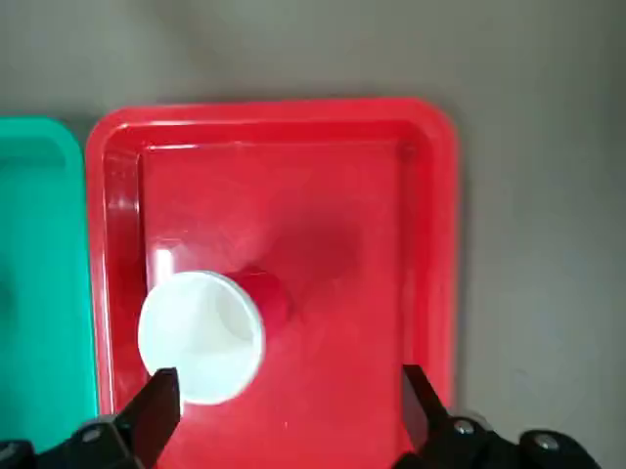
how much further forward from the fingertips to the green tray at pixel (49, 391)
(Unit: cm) approx. 16.3 centimeters
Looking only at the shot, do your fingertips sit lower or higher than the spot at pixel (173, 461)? higher
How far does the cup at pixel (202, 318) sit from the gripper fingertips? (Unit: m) approx. 0.066 meters
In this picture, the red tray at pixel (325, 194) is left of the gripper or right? right
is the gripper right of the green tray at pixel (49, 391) yes
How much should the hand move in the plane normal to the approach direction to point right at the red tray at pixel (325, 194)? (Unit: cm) right: 1.6 centimeters, up: 7.0 centimeters
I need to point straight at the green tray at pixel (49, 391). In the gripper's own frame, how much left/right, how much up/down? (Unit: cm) left: 22.5 centimeters, down: 10.2 centimeters
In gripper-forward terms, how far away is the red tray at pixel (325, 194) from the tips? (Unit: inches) approx. 5.7 inches
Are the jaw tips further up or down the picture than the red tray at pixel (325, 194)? down
